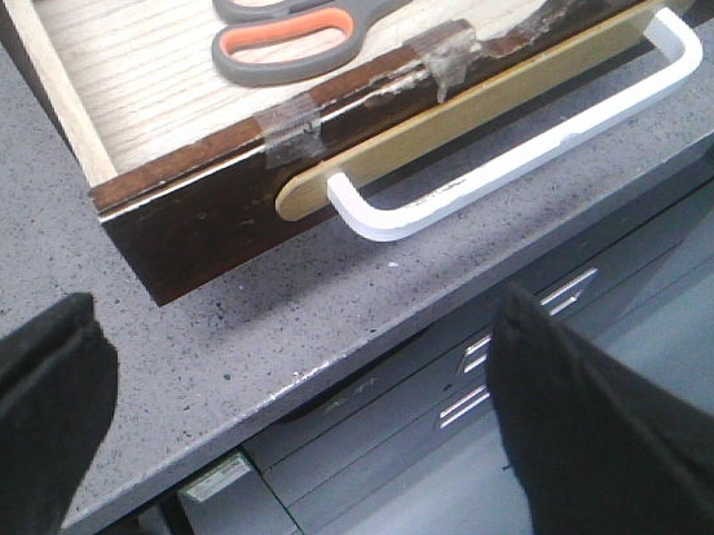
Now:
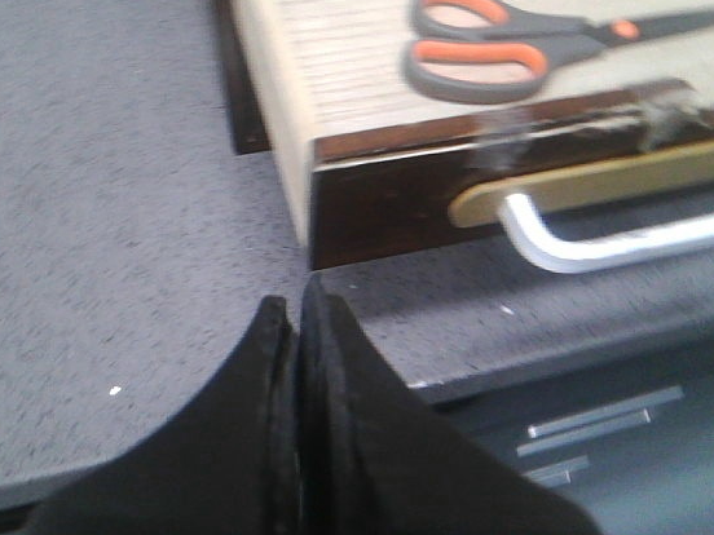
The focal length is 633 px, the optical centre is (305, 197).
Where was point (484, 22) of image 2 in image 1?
out of view
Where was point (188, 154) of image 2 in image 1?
[43, 198]
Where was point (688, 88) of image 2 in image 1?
[468, 27]
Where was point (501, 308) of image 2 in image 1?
[387, 264]
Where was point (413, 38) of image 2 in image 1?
[222, 28]
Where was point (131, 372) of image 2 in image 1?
hidden
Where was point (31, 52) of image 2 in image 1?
out of view
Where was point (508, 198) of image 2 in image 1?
[329, 180]
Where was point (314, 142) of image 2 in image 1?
[93, 191]
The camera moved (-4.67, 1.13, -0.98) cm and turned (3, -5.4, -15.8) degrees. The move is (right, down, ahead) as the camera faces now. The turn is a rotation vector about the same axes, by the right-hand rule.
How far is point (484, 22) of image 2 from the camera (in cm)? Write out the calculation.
Same point in image 1: out of view, so can't triangulate
Estimated depth ≈ 33.7 cm
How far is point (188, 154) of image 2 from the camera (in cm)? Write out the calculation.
Same point in image 1: (43, 198)
Lens distortion: small
With the camera's turn undone = (43, 198) rotated by (-3, 5.4, 15.8) degrees = (115, 169)
Parallax in x = 115 - 188 = -73 px
Pixels from centre = 115 - 305 = -190 px
Depth = (focal length · move right - pixels from centre · move ahead) / parallax = (633 · (-4.67) - (-190) · (-0.98)) / (-73) = (-2956.11 - 186.2) / (-73) = -3142.31 / (-73) = 43.0 cm
